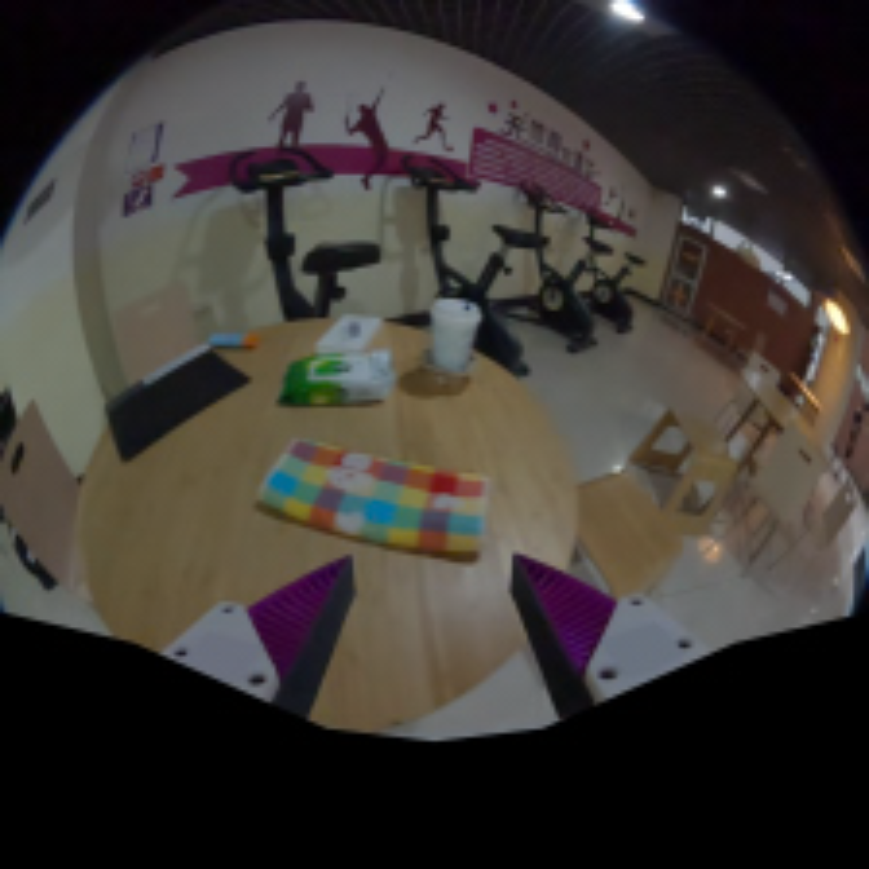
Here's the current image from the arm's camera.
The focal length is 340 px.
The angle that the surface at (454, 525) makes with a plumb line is 83°.
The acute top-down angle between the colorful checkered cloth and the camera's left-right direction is 8°.
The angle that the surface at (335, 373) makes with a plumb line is 86°.
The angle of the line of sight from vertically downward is 50°.
